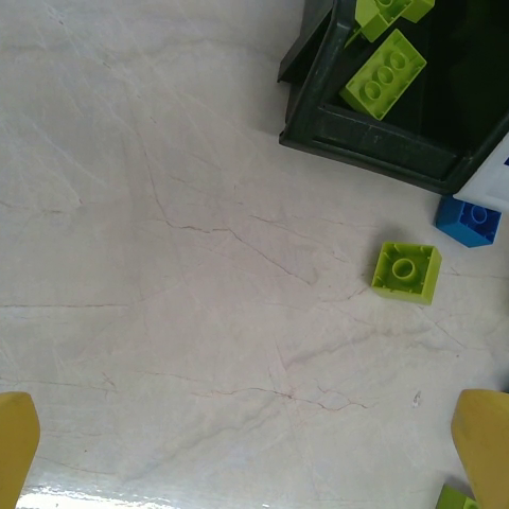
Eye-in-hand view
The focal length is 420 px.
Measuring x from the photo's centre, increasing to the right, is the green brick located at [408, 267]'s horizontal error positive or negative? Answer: Positive
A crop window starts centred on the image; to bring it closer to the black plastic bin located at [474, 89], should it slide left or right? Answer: Right
